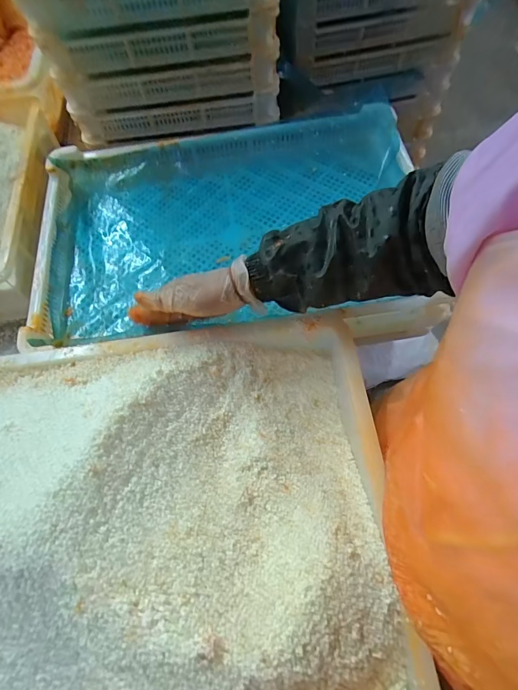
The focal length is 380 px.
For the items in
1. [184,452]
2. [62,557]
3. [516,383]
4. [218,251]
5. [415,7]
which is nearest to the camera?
[516,383]

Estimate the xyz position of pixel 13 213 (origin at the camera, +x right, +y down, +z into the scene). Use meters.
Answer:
(-0.419, -0.224, 0.655)

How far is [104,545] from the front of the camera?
0.344 meters

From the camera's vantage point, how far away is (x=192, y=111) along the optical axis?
76.1 centimetres

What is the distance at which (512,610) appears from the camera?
0.633 feet

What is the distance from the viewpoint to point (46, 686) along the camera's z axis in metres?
0.320

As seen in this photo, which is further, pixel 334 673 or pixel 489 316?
pixel 334 673

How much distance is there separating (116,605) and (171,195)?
614 millimetres

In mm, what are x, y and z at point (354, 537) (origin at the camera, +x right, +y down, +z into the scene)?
(97, 194, 386)

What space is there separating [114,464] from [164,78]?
27.89 inches

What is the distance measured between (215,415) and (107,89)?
0.698 meters

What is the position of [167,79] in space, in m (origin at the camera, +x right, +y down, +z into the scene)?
(-0.173, -0.501, 0.724)

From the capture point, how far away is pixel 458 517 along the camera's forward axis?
22.7 cm

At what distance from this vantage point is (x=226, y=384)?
47.8 cm

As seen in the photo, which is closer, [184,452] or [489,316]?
[489,316]

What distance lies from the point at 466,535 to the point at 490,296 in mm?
142

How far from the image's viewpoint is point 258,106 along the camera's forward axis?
2.429 ft

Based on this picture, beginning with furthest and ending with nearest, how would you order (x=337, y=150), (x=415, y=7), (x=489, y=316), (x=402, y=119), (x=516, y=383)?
(x=402, y=119) > (x=415, y=7) > (x=337, y=150) > (x=489, y=316) > (x=516, y=383)

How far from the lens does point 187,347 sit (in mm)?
484

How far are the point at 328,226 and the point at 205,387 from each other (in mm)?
235

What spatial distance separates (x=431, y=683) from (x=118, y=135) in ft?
3.241

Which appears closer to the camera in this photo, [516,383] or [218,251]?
[516,383]

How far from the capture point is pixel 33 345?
0.529 metres
